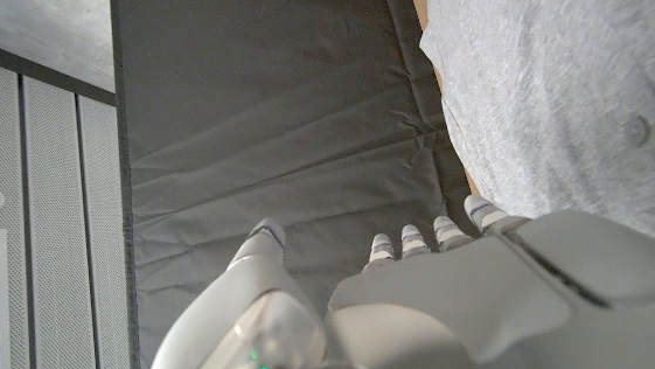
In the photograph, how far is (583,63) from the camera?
125 mm

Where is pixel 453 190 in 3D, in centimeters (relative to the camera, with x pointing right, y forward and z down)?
(23.2, 46.4, 1.1)

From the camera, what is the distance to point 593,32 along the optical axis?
115 millimetres

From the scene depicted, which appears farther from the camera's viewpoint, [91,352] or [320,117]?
[91,352]

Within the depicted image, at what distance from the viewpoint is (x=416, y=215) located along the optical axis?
476 millimetres

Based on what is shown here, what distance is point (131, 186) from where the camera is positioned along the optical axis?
0.70 metres

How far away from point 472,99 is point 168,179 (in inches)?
26.94

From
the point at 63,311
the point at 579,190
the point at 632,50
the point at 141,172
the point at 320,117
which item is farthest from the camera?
the point at 63,311

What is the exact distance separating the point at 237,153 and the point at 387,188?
13.83 inches

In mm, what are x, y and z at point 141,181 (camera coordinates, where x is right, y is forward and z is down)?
(-483, 699, -6)

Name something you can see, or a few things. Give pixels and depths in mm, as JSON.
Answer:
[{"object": "grey fabric", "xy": [571, 102], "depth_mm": 138}]

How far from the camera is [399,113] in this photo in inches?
20.22

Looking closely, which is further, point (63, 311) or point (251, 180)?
point (63, 311)

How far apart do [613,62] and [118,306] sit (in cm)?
189.6

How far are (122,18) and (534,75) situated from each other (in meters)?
1.07

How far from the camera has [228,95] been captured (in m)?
0.64

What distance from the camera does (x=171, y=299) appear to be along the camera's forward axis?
2.049ft

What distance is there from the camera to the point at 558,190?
147 mm
